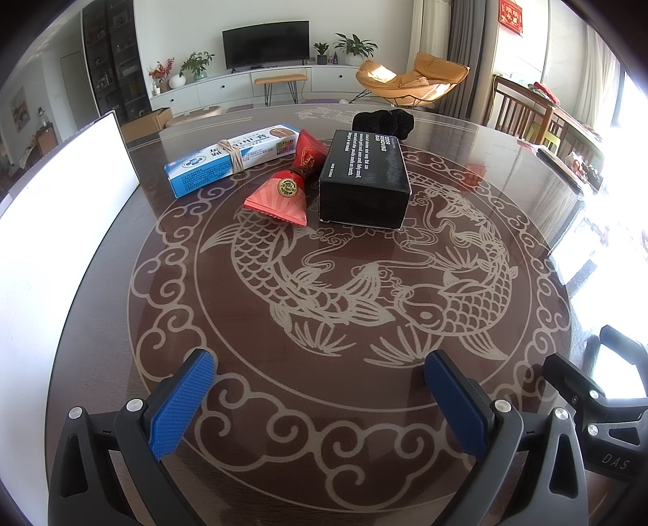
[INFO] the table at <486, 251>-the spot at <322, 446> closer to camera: spot at <322, 446>
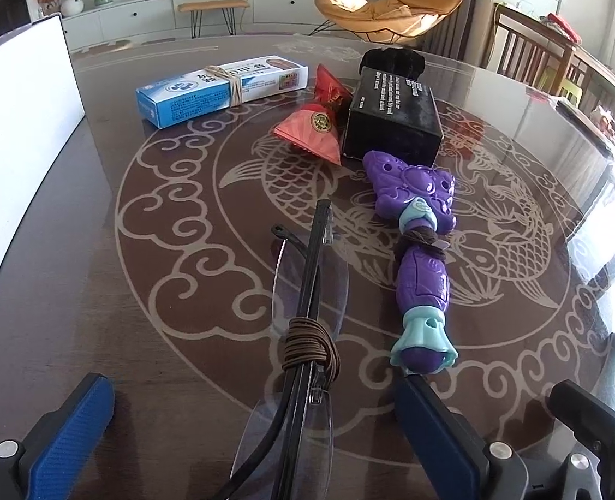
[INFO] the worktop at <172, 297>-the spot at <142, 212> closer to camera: worktop at <172, 297>
